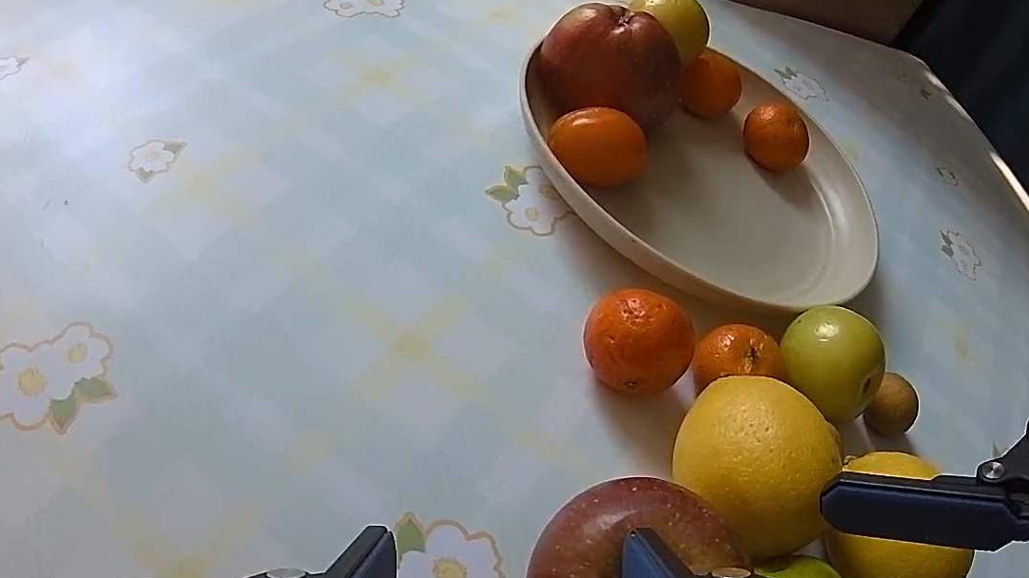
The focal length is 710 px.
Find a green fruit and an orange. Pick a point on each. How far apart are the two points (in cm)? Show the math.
Green fruit: at (833, 352), depth ≈ 24.8 cm
Orange: at (638, 335), depth ≈ 23.3 cm
Difference across the image ≈ 7.9 cm
Depth difference = 24.8 - 23.3 = 1.5 cm
Total distance = √(difference across the image² + depth difference²) = √(7.9² + 1.5²) = 8.0 cm
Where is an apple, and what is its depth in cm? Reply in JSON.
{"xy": [606, 55], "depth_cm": 28.8}
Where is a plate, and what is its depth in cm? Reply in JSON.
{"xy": [722, 227], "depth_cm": 32.1}
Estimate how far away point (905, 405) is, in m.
0.276
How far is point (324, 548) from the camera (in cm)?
19.7
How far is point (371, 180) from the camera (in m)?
0.275
